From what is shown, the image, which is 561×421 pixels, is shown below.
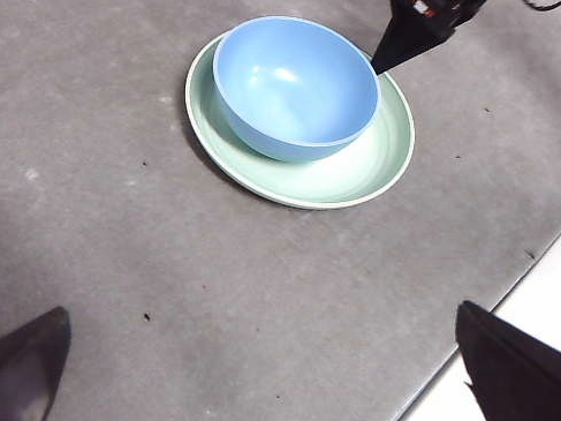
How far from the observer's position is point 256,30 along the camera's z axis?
433mm

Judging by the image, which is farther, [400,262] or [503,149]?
[503,149]

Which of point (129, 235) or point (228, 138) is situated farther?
point (228, 138)

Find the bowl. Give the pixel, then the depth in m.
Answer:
(294, 88), 0.469 m

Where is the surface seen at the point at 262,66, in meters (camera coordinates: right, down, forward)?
(-0.016, -0.128, 0.459)

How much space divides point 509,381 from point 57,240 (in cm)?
32.0

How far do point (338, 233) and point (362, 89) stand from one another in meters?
0.13

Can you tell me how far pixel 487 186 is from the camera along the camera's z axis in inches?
19.02

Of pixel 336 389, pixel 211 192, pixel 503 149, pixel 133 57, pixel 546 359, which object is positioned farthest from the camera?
pixel 503 149

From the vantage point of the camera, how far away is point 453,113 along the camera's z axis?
0.52 meters

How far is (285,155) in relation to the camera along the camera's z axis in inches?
15.85

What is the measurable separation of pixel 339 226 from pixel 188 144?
13.9 centimetres

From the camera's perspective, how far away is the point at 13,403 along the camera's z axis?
9.9 centimetres

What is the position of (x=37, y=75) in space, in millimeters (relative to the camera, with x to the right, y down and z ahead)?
(-197, -110, 418)

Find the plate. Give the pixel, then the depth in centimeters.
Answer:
(372, 158), 46.5 centimeters

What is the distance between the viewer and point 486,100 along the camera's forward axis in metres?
0.54

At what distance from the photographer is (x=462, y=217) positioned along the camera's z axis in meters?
0.46

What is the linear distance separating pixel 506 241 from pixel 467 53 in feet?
0.76

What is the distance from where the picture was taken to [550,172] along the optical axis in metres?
0.51
